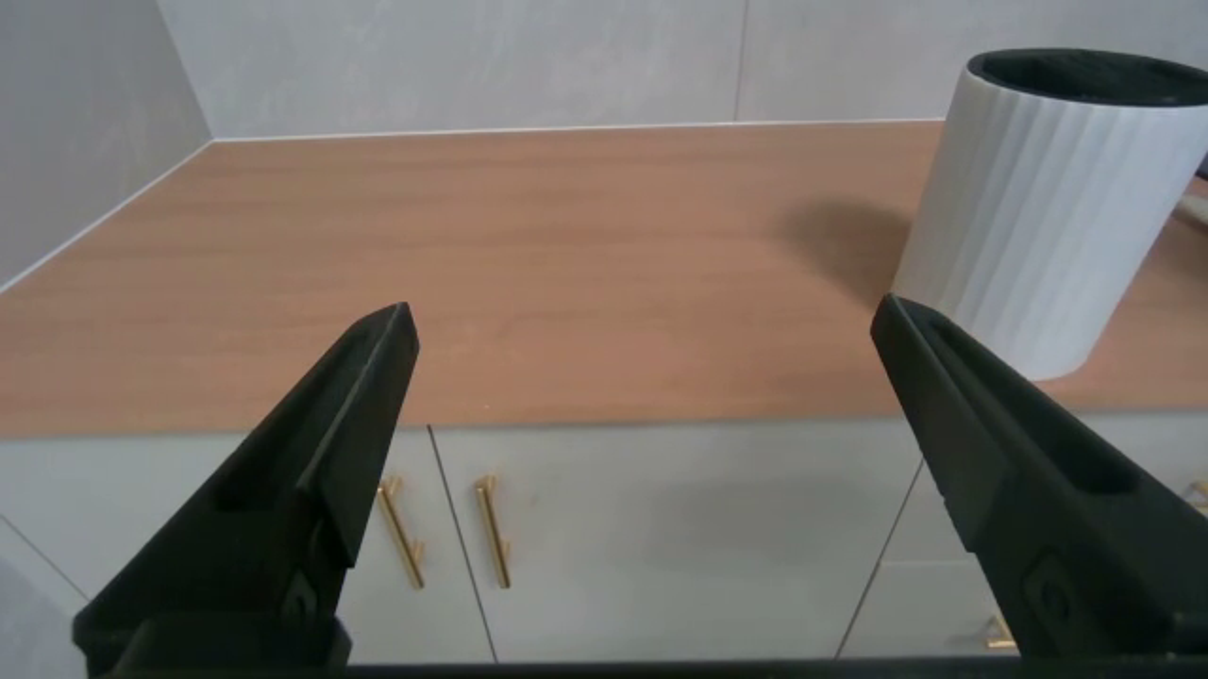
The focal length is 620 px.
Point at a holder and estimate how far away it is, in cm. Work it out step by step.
Pixel: (1048, 198)
Opposite edges: (944, 124), (1151, 245)
Size in the image = sqrt((1151 - 944)**2 + (245 - 124)**2) = 240 px
True size ~ 15.3 cm
Depth = focal length * true size / size in the image = 620 * 15.3 / 240 = 39.5 cm
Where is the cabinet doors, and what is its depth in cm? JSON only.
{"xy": [659, 529], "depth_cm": 55.7}
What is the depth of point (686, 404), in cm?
44.9
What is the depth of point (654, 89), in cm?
89.4
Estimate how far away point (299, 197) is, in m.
0.74
